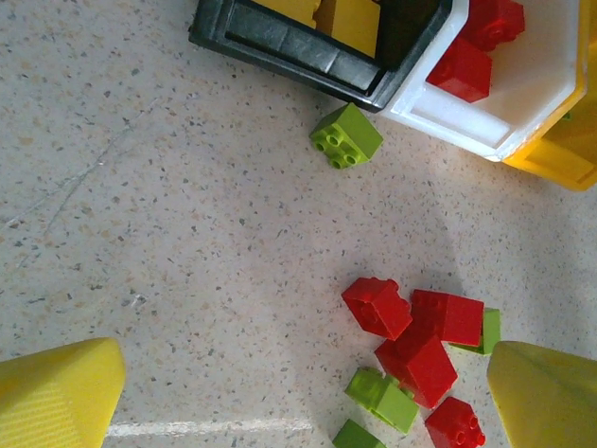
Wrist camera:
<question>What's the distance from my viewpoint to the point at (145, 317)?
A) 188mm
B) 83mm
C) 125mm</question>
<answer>A) 188mm</answer>
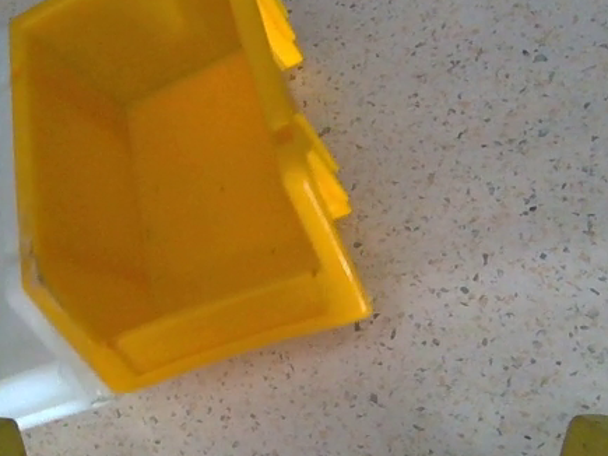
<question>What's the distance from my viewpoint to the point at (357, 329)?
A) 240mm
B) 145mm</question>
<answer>A) 240mm</answer>
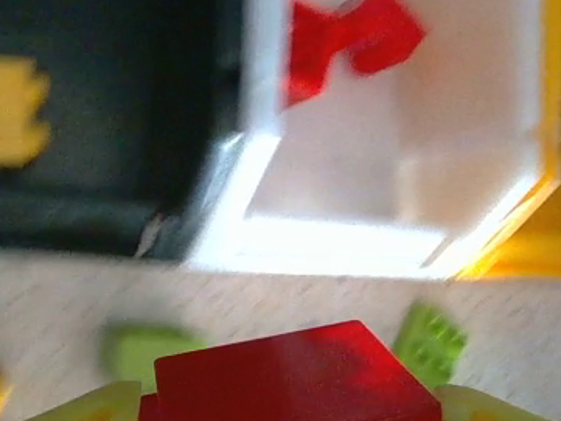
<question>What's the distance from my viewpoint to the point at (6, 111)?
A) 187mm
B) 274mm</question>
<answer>A) 187mm</answer>
